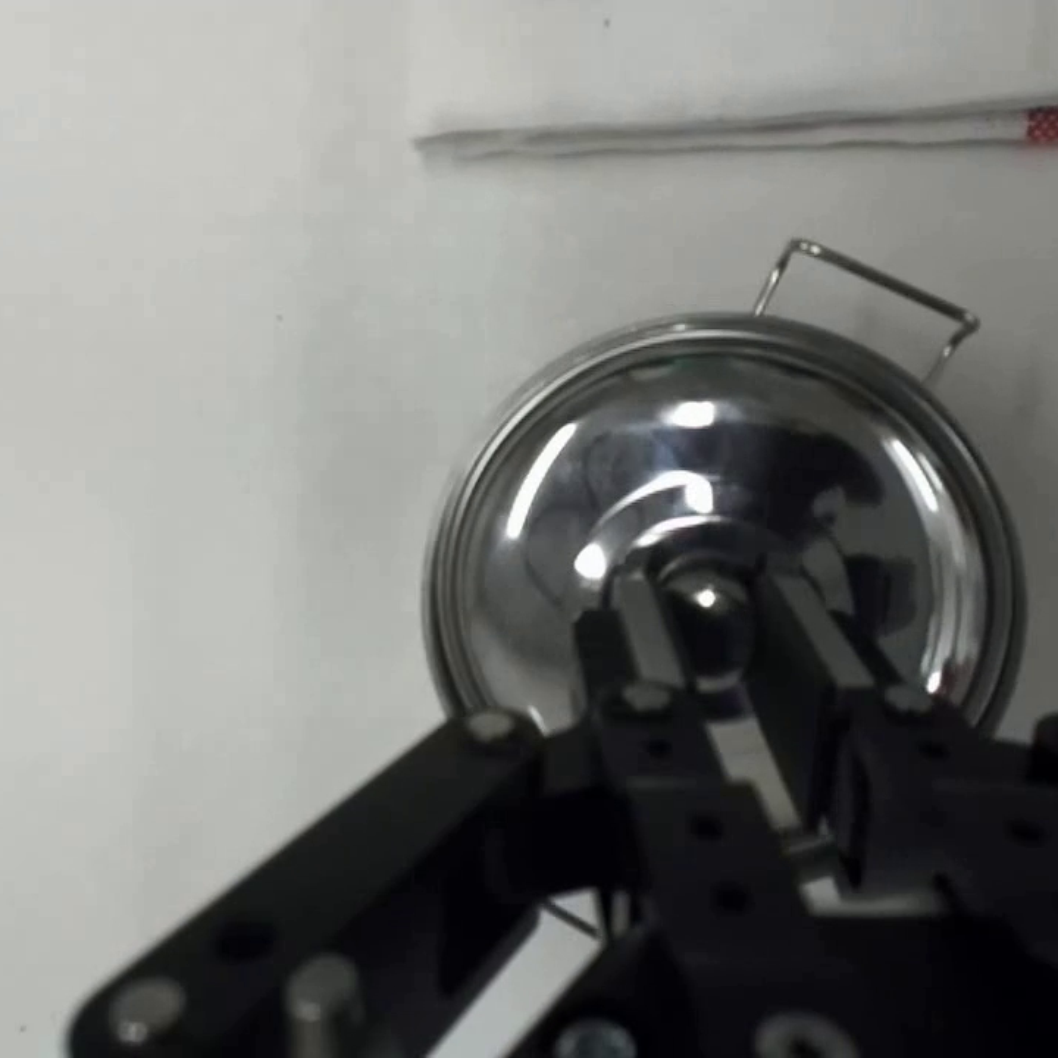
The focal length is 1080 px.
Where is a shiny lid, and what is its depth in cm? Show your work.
Pixel: (720, 435)
Edges: (438, 525), (1005, 515)
Size in pixels = √((1005 - 438)² + (525 - 515)²) = 567 px
Physical size ≈ 9.7 cm
Distance = focal length × physical size / size in pixels = 1080 × 9.7 / 567 = 18.5 cm
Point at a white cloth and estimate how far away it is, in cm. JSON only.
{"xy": [766, 71], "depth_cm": 20.2}
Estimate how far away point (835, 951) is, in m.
0.084
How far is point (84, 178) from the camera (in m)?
0.240
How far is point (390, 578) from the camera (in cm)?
23.8
